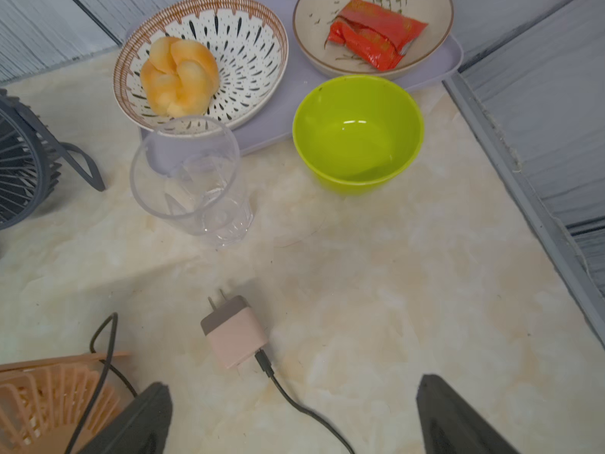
<question>From the camera's view, which side of the orange desk fan at 18,405, right or left, is nearer to the gripper?</question>
<answer>Right</answer>
<question>Splitting the image down the middle and listing items per half, on which half's list, right or left, does the orange desk fan at 18,405 appear?</question>
<answer>Left</answer>
